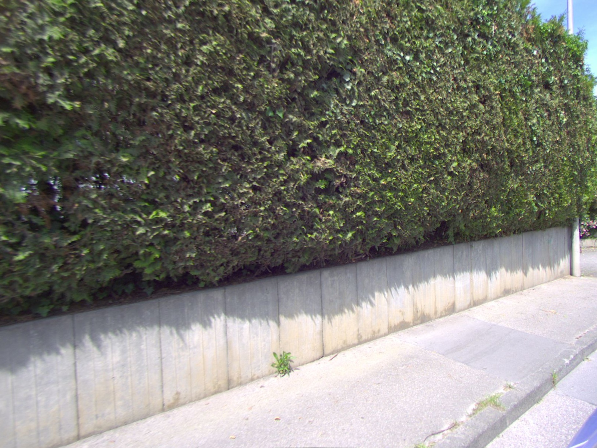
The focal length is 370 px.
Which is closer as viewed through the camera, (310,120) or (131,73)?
(131,73)

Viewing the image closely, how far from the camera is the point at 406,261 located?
432 cm

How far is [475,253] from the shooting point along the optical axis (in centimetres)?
540

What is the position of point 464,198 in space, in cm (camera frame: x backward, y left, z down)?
(-464, -213, -32)

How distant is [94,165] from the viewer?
2.23 meters

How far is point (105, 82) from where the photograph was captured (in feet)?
6.77

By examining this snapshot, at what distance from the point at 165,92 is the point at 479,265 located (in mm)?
4921

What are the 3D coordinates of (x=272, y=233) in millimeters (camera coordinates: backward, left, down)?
(-3053, 208, 71)

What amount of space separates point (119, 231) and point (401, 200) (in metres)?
2.70

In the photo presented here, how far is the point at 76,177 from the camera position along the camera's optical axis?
7.79 feet

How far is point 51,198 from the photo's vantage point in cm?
214

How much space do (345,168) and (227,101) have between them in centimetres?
124

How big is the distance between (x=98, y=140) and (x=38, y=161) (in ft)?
0.99

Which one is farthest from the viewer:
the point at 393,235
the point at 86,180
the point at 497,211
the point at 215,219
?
the point at 497,211

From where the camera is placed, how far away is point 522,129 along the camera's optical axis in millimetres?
5227

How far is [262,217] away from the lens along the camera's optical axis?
2824mm

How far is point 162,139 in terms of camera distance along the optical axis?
2.31 m

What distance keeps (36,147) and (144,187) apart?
0.57 m

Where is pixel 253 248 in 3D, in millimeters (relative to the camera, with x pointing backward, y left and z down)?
(-2930, 347, 186)

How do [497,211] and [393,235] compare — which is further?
[497,211]

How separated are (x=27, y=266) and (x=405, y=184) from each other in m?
3.21

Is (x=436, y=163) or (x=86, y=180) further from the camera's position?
(x=436, y=163)

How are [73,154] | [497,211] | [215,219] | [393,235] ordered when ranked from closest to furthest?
[73,154] < [215,219] < [393,235] < [497,211]
